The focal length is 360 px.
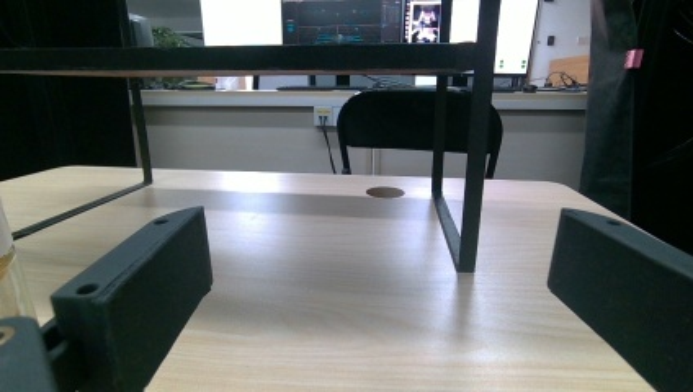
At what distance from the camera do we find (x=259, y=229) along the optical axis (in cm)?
38.3

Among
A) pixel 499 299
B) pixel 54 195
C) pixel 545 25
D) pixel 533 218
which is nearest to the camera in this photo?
pixel 499 299

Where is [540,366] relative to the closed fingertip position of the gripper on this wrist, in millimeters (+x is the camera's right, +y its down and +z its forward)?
(100, 90, 86)

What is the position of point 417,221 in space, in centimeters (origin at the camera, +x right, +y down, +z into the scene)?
(8.2, 2.9, 40.7)

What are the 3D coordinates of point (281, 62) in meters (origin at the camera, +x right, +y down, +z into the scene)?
(-0.044, -0.093, 0.248)

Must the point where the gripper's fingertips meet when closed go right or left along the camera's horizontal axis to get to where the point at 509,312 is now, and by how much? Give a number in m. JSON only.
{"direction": "right", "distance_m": 0.104}

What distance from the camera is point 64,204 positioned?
460 mm

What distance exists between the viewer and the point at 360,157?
158.1cm

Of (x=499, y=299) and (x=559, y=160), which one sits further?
(x=559, y=160)

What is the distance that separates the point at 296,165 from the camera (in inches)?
64.08

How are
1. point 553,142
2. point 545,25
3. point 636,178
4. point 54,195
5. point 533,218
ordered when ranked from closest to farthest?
1. point 533,218
2. point 54,195
3. point 636,178
4. point 553,142
5. point 545,25

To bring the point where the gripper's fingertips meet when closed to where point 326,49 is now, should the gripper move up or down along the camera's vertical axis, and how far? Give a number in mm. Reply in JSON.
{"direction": "up", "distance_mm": 104}

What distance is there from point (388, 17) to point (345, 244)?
1.680m

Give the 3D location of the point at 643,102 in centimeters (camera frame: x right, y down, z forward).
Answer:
(91.8, -28.9, 109.1)

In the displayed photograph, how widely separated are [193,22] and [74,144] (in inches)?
108.01

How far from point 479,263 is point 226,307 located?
21.2cm

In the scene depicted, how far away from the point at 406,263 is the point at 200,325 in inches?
6.72

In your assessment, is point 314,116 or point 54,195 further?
point 314,116

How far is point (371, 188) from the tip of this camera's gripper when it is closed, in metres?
0.417

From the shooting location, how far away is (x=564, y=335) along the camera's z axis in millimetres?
222

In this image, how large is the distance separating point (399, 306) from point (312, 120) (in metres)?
1.387

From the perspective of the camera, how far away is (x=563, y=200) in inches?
18.89

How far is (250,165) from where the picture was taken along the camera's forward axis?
165.5 centimetres

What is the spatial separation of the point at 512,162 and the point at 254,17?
2906 millimetres

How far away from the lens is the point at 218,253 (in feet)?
1.078

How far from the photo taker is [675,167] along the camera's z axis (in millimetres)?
1069

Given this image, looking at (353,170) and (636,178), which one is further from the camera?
(353,170)
